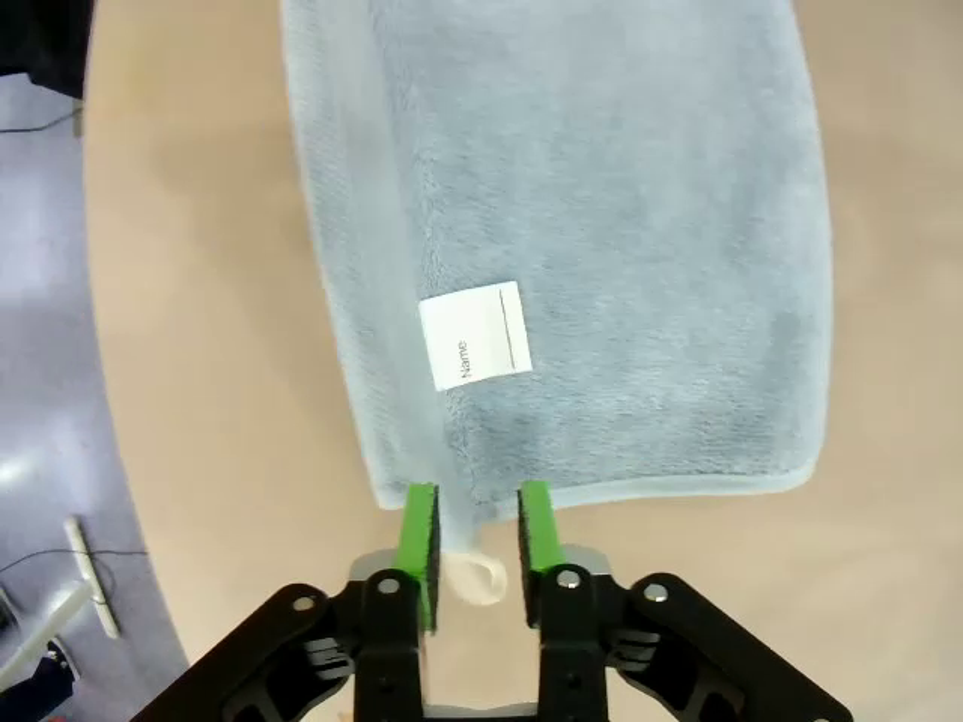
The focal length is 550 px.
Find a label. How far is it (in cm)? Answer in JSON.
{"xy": [476, 334], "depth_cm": 18.8}
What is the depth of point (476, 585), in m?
0.22
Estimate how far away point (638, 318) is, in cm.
18.2
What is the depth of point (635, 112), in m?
0.16
